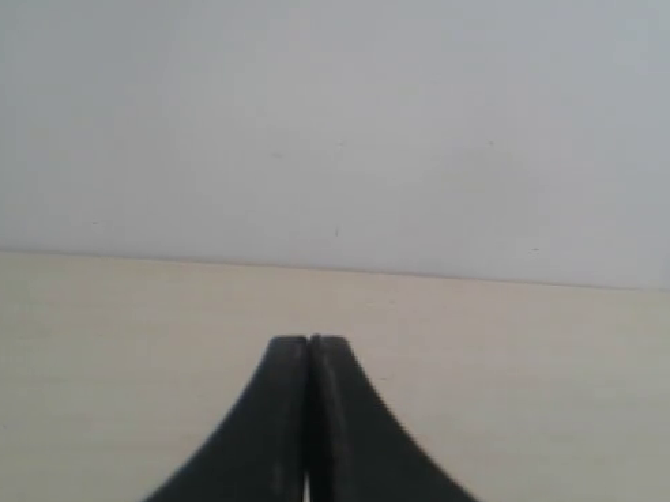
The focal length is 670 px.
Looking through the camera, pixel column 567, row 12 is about 68.9 cm away.
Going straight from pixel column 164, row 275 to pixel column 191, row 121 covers 15.6 cm.
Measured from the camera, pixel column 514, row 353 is 65.5 cm away.
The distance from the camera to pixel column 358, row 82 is 66.9 cm.
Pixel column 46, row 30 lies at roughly 58.4 cm from the camera.
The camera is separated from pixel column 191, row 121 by 64.7 cm.
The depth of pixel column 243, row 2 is 61.1 cm.
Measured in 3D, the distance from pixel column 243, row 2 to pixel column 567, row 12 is 33.3 cm.
